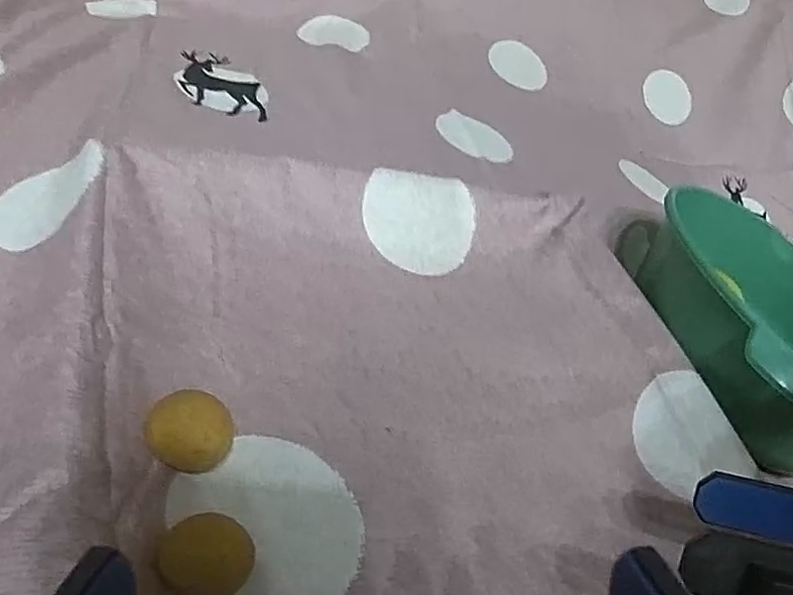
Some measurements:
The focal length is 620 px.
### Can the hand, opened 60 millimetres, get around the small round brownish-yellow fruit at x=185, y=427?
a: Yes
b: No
a

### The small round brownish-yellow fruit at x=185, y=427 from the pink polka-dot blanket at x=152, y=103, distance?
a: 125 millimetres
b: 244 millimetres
b

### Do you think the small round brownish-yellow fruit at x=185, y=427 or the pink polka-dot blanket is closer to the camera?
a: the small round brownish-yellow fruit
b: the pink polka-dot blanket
a

